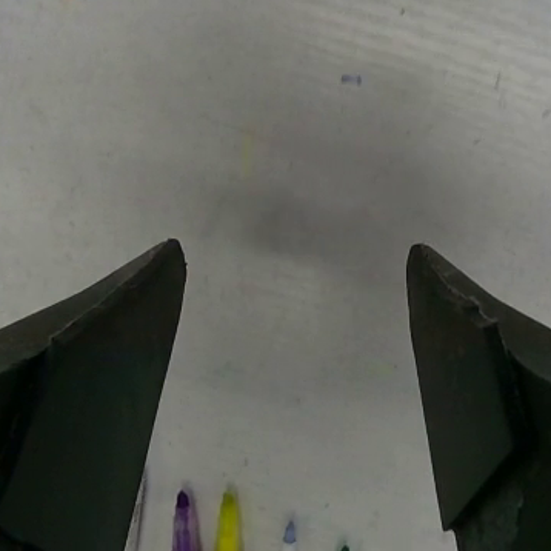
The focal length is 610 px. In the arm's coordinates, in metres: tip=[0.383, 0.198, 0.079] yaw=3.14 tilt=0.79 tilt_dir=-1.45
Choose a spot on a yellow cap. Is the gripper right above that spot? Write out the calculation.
Yellow cap: at (228, 530)
Where the gripper would land: (324, 220)
Gap right in the image ≈ -0.036 m
Gap up in the image ≈ -0.120 m
Image right, in the arm's axes = (cos(yaw), sin(yaw)) = (cos(3.14), sin(3.14)) = (-1.000, 0.002)
Image up, in the arm's axes = (-sin(yaw), cos(yaw)) = (-0.002, -1.000)
Move = gap right × image right + gap up × image up = -0.036 × (-1.000, 0.002) + (-0.120) × (-0.002, -1.000) = (0.036, 0.120) m
Goal = tip + move = (0.383, 0.198) + (0.036, 0.120) = (0.419, 0.318) m
Distance to move = √(0.036² + 0.120²) = 0.125 m
Lined up (within 0.02 m)? 0.125 ≥ 0.02, so no
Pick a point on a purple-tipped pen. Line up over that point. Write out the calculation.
Purple-tipped pen: at (187, 525)
Where the gripper would land: (324, 220)
Gap right in the image ≈ -0.052 m
Gap up in the image ≈ -0.120 m
Image right, in the arm's axes = (cos(yaw), sin(yaw)) = (cos(3.14), sin(3.14)) = (-1.000, 0.002)
Image up, in the arm's axes = (-sin(yaw), cos(yaw)) = (-0.002, -1.000)
Move = gap right × image right + gap up × image up = -0.052 × (-1.000, 0.002) + (-0.120) × (-0.002, -1.000) = (0.052, 0.120) m
Goal = tip + move = (0.383, 0.198) + (0.052, 0.120) = (0.435, 0.318) m
Distance to move = √(0.052² + 0.120²) = 0.131 m
Lined up already (within 0.02 m)? 0.131 ≥ 0.02, so no
